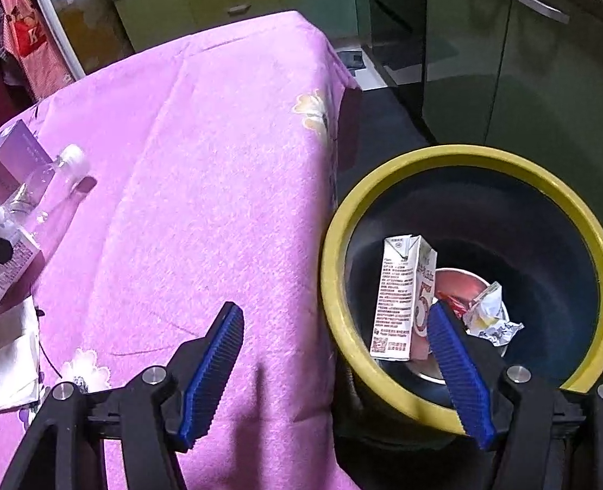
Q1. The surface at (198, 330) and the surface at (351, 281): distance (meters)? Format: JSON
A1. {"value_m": 0.129}

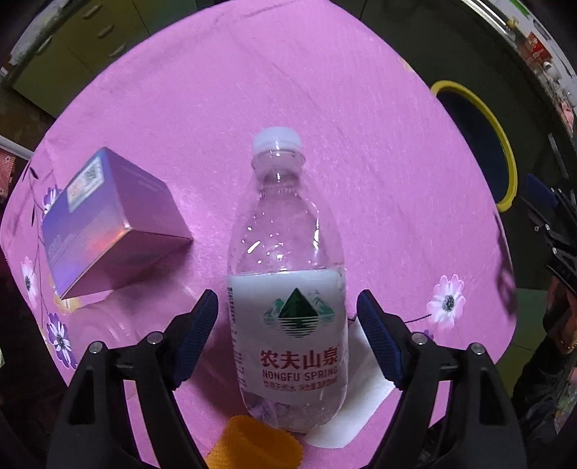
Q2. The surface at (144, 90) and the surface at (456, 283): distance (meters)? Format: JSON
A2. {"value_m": 0.345}

